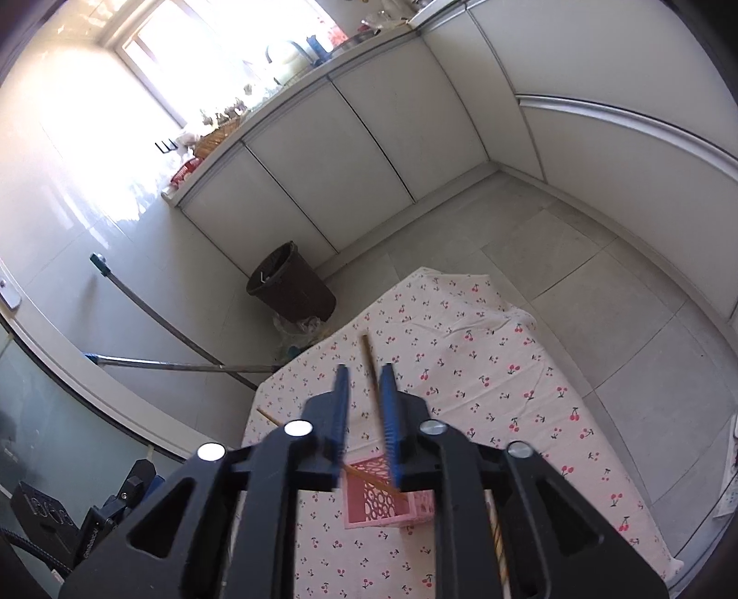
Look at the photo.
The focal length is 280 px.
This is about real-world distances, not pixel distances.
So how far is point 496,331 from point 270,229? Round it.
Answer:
~101cm
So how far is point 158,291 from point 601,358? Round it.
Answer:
~120cm
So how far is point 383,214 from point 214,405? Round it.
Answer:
~97cm
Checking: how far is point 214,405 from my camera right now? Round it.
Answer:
~71cm
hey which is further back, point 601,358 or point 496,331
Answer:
point 601,358
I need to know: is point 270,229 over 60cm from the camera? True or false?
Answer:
true
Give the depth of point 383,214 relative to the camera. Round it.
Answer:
~117cm
